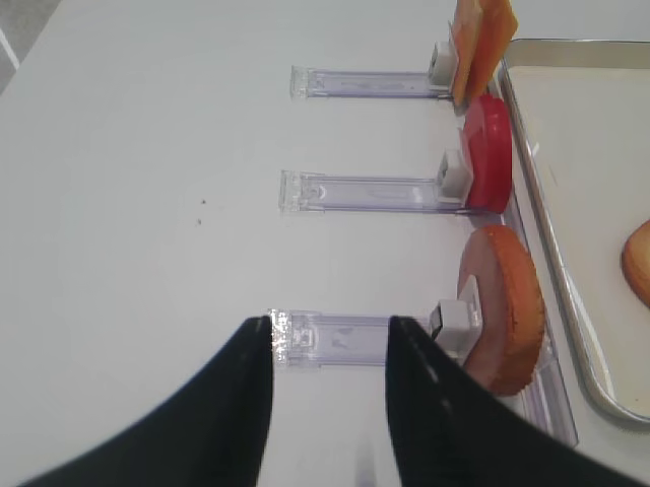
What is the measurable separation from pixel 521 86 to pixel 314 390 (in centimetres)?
35.0

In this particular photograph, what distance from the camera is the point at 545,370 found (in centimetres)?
31.8

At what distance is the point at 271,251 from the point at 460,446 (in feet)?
1.022

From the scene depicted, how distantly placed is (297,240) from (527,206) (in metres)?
0.187

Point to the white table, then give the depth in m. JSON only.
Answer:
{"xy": [153, 203], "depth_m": 0.400}

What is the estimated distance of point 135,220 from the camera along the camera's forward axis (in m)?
0.390

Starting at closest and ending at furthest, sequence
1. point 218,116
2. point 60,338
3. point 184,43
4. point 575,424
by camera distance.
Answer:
point 575,424, point 60,338, point 218,116, point 184,43

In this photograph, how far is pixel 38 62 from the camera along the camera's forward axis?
0.511 meters

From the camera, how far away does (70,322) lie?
13.34 inches

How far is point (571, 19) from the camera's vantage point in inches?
21.26

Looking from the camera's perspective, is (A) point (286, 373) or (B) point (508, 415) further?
(A) point (286, 373)

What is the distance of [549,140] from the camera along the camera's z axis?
44.0 cm

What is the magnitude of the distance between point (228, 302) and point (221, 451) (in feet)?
0.937

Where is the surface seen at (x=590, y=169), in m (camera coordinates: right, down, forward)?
(0.221, -0.043, 0.419)

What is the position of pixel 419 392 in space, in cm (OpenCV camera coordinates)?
(1.6, 3.0, 8.7)

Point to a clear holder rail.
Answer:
[335, 340]

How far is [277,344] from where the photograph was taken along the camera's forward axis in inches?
12.92

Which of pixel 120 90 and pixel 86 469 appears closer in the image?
pixel 86 469

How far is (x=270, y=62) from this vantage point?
509 mm
